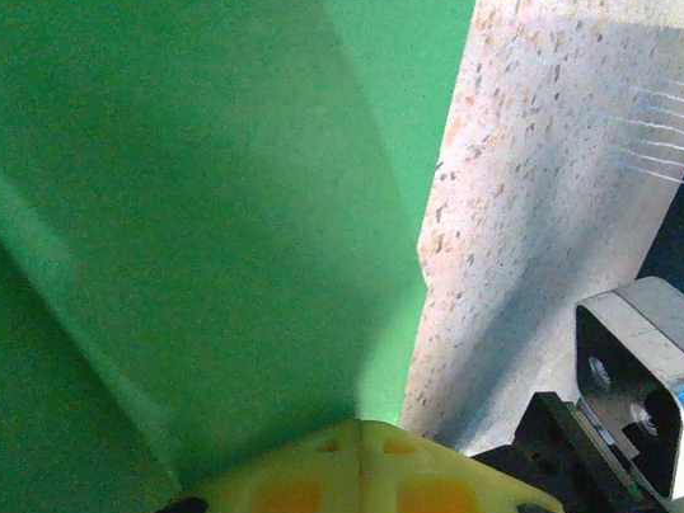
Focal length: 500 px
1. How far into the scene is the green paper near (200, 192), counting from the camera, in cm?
5.2cm.
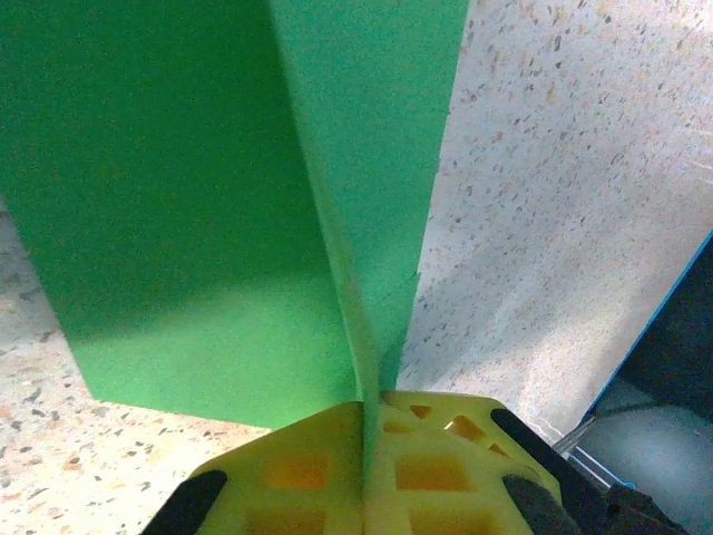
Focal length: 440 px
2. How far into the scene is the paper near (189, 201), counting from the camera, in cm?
8.1cm.
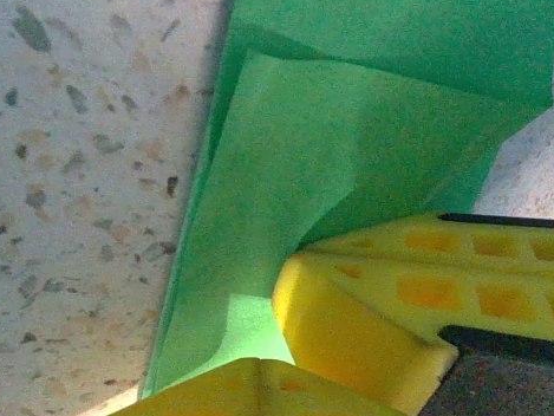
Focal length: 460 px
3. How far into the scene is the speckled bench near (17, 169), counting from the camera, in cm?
5.8cm.
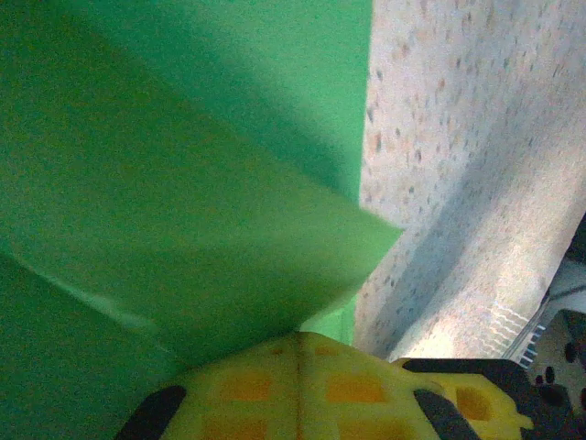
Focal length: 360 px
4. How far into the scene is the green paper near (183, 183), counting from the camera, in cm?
5.2cm.
